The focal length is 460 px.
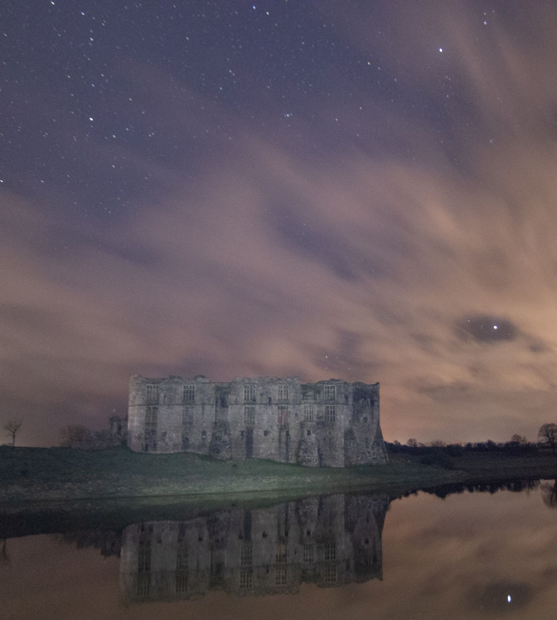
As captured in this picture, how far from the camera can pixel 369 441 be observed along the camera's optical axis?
78000mm

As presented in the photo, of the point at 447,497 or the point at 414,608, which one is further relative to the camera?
the point at 447,497

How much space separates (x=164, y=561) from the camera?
1004 inches

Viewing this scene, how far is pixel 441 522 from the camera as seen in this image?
35.7m

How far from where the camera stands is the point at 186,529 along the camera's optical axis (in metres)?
33.6

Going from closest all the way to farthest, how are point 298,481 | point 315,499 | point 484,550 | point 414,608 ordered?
point 414,608
point 484,550
point 315,499
point 298,481

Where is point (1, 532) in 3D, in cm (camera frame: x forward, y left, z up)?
(3375, 2044, -1639)

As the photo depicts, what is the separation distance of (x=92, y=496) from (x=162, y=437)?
69.6ft

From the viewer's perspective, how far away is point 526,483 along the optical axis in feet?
228

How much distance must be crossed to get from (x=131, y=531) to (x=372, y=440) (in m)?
52.9

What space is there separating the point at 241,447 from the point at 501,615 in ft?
195

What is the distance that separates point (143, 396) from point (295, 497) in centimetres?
3160

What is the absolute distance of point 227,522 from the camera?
36.4m

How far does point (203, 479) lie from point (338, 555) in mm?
36565

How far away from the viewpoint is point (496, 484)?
6875 cm

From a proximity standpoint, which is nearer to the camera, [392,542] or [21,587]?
[21,587]

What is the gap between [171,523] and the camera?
3597 cm

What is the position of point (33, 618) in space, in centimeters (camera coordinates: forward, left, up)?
(1697, 907, -1143)

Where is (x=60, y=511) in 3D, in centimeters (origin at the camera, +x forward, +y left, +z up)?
(4331, 2060, -1909)

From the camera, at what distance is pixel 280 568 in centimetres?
2450

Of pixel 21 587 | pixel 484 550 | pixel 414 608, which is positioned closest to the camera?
pixel 414 608

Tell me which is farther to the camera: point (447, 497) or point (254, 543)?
point (447, 497)

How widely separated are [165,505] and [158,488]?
873cm
